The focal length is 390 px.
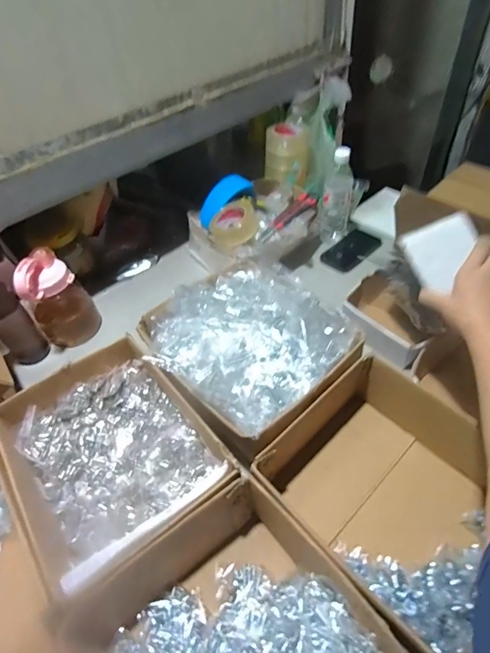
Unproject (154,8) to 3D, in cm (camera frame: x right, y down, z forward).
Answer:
(-16.8, -58.8, 71.5)

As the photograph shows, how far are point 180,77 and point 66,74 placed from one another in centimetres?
25.3

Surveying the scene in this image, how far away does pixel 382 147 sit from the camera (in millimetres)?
1567

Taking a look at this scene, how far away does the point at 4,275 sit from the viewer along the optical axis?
0.71 metres

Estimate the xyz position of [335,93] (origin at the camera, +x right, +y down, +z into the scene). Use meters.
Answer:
(0.241, -0.616, 1.025)

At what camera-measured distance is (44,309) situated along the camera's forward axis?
2.650 feet

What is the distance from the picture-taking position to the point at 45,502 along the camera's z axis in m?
0.57

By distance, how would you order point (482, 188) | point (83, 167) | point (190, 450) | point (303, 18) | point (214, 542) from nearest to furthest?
point (214, 542), point (190, 450), point (83, 167), point (303, 18), point (482, 188)

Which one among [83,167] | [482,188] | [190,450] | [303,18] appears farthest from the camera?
[482,188]

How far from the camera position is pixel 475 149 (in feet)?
6.12

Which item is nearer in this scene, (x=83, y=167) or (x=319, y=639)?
(x=319, y=639)

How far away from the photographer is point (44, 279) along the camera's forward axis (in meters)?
0.72

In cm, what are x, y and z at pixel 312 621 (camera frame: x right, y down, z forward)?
(7.7, 33.5, 44.0)

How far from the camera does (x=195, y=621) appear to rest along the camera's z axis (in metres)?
0.47

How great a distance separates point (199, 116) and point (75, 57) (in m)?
0.27

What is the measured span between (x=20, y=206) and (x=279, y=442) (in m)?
0.60

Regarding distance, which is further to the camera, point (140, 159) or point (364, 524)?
point (140, 159)

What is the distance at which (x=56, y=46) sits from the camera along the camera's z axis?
2.053ft

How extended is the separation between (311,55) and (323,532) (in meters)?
1.03

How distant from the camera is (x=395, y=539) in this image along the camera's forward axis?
1.780 ft

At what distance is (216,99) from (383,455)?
0.79 meters

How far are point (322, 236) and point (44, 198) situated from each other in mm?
632

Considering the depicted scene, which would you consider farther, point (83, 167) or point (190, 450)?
point (83, 167)
